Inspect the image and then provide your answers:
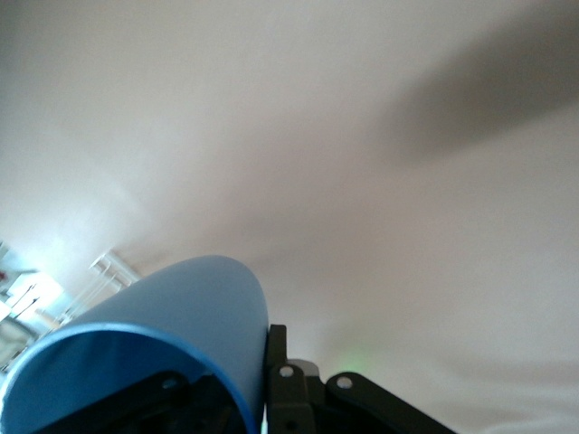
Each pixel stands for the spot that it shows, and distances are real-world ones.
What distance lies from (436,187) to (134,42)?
0.371m

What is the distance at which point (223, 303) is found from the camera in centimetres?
12.3

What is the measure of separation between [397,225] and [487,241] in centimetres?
9.6

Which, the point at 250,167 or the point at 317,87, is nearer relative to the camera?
the point at 317,87

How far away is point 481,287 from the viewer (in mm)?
426

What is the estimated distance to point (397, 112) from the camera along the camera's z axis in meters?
0.327

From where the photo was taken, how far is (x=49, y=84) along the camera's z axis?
0.501 meters

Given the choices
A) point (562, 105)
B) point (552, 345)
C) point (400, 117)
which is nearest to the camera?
point (562, 105)

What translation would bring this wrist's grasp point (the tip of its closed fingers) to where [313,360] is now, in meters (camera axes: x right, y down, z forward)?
(0.055, 0.231, 0.550)

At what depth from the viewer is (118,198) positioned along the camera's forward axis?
24.44 inches

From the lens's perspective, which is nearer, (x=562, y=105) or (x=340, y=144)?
(x=562, y=105)

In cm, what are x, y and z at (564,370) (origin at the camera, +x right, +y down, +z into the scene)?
(36.5, 20.4, 46.5)

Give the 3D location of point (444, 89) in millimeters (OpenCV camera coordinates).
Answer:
(131, -111, 298)

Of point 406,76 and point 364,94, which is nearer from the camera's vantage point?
point 406,76

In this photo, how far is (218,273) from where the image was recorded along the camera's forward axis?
14.7 centimetres

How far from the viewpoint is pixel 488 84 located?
0.928ft

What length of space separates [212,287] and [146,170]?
462mm

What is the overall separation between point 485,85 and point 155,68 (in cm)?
34.6

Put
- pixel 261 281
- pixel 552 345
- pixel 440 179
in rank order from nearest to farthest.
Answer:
pixel 440 179 < pixel 552 345 < pixel 261 281

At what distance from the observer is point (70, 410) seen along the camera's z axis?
0.129m

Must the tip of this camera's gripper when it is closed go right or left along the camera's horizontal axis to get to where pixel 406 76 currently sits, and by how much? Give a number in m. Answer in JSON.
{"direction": "right", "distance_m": 0.111}

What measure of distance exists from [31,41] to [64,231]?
483mm

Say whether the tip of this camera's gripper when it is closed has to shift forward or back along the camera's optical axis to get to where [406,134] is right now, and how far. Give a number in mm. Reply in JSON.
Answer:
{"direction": "forward", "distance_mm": 174}

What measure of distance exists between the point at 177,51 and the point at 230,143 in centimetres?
11.5

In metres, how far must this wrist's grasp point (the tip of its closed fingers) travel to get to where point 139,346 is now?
0.061

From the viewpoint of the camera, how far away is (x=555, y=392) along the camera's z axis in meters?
0.501

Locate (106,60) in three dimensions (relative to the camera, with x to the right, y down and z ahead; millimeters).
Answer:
(-229, -195, 427)
